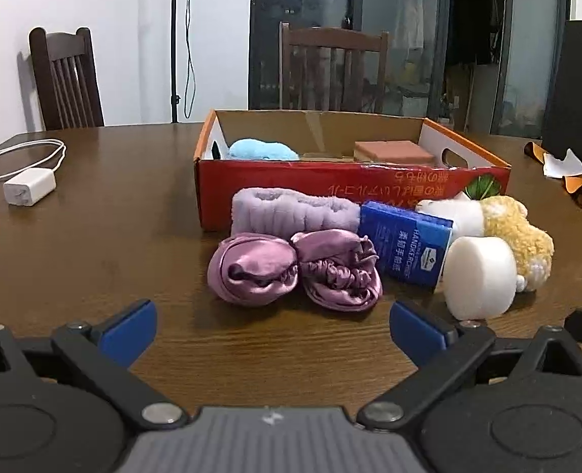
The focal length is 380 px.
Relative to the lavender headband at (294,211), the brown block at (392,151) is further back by 210 millimetres.
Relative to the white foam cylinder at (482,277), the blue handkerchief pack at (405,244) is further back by 54 millimetres.
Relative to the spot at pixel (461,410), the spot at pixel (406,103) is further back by 2164 millimetres.
